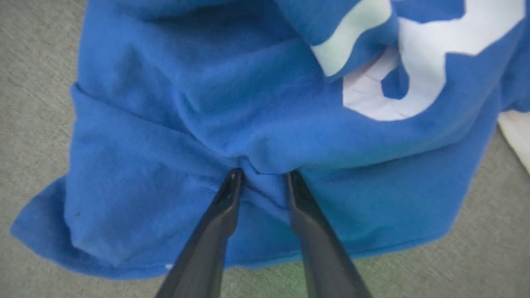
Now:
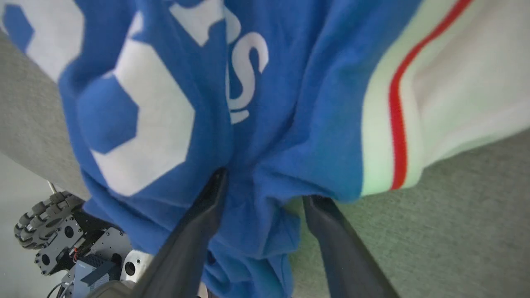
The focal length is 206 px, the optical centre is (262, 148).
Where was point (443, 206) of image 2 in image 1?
out of view
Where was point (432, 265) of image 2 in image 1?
out of view
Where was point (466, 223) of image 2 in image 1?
out of view
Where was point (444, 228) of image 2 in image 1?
out of view
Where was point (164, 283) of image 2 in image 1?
on the gripper
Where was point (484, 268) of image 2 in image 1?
out of view
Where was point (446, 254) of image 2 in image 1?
out of view
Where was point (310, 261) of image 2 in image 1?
out of view
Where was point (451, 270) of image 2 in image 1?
out of view
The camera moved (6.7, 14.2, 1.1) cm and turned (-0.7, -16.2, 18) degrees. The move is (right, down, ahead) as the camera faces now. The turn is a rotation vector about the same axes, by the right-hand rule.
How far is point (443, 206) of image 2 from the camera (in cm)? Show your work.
Same point in image 1: out of view, so can't triangulate
Depth by eye: about 8.6 cm
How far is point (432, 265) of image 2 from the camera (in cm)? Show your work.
Same point in image 1: out of view, so can't triangulate
Depth by eye: about 9.2 cm
